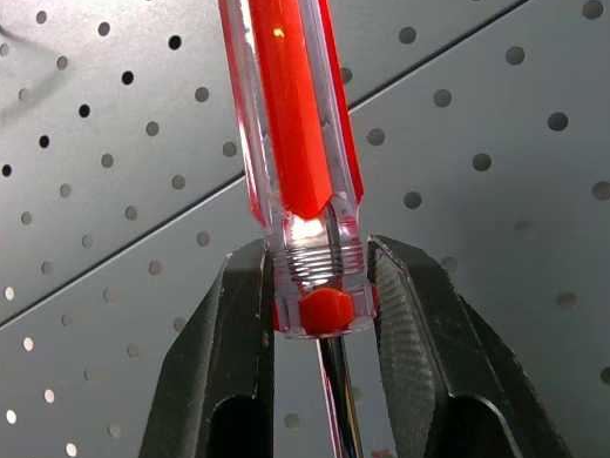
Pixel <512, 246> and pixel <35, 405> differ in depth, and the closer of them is pixel <512, 246>.
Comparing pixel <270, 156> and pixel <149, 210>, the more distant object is pixel <149, 210>.
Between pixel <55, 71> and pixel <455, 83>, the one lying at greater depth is pixel <55, 71>.
